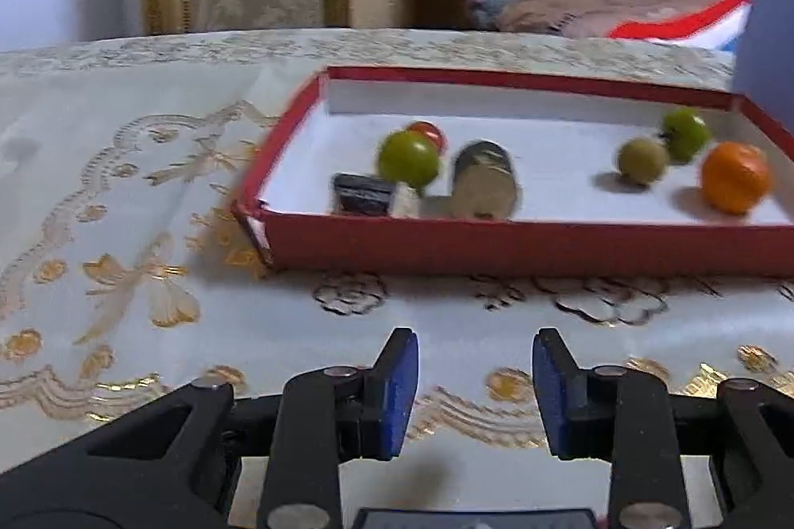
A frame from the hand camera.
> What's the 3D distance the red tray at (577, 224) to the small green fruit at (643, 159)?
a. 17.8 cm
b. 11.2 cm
b.
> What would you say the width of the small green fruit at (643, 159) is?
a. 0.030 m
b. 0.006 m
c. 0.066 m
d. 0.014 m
a.
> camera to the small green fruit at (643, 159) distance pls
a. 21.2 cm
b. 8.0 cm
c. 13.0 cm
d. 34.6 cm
d.
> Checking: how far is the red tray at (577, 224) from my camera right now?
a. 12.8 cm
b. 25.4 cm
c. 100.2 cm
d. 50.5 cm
b.
